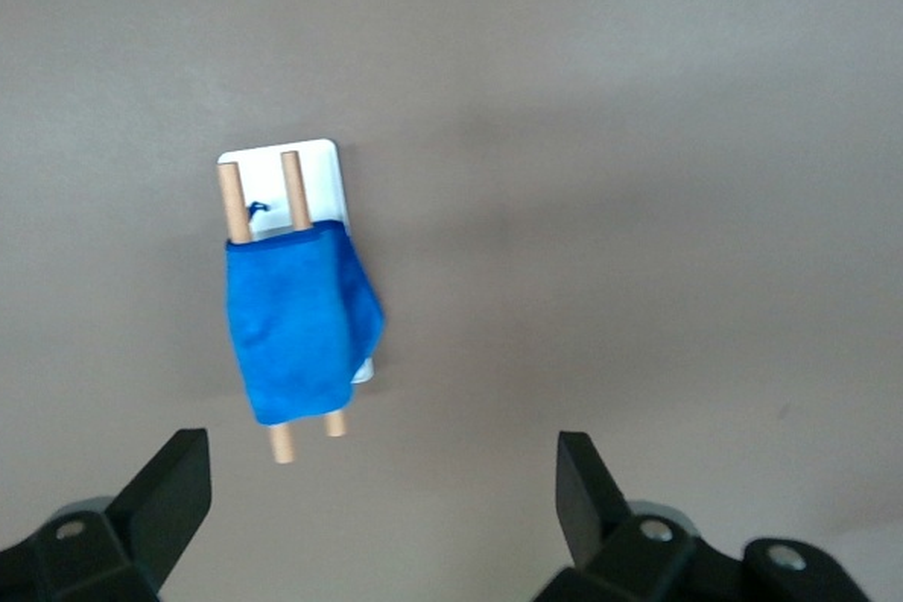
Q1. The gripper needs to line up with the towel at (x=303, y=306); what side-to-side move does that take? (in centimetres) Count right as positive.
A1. -8.0

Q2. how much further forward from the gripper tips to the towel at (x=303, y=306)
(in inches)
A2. 11.2

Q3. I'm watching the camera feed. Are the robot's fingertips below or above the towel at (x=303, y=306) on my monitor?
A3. below

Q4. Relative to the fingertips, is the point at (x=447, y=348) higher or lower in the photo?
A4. higher

